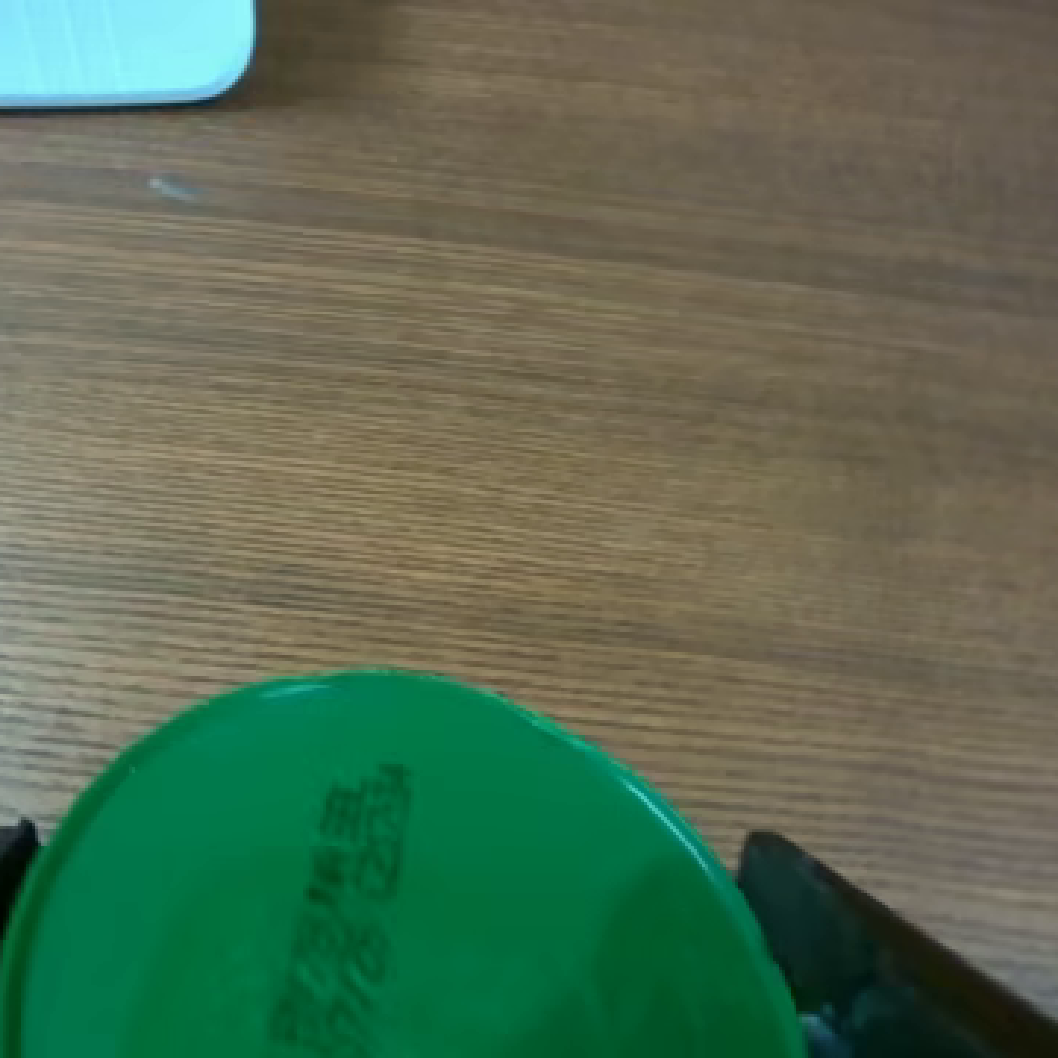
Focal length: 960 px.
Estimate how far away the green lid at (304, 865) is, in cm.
8.3
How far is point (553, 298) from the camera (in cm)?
23.0
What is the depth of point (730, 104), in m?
0.268
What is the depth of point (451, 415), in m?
0.212
